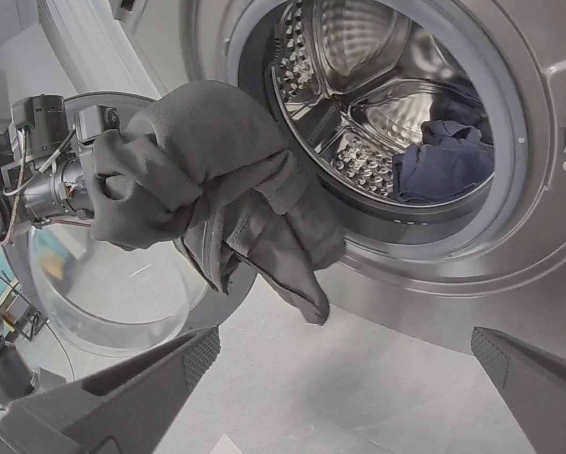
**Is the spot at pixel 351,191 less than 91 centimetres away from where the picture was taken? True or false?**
True

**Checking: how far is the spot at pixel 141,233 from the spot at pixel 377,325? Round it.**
Around 56 centimetres

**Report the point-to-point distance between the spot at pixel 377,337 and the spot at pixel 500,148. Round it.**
Around 53 centimetres

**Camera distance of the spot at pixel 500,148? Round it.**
Around 14 centimetres

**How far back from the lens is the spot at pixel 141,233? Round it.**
Around 17 centimetres

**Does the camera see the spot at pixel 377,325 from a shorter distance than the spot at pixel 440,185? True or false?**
False

